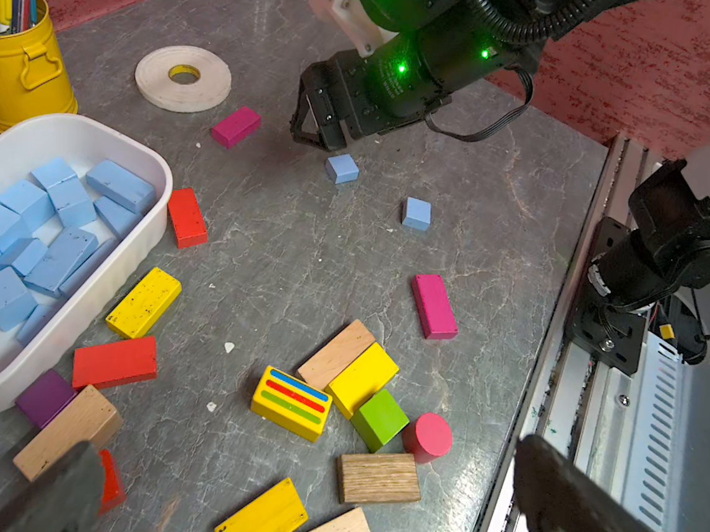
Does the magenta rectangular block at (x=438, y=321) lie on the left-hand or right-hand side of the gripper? right
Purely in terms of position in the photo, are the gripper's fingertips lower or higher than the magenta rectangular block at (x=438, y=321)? lower
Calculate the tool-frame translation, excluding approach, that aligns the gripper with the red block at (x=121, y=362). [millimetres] left 148 mm and down 156 mm
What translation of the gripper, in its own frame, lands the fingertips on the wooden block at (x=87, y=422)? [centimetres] left 15.3 cm, down 16.0 cm and forward 13.8 cm
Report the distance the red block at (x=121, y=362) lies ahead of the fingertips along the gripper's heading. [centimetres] 18.6 cm
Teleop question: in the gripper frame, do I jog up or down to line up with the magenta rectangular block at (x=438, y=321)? down
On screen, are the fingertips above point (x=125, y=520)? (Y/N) Y
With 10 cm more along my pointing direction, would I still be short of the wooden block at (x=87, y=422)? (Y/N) Y
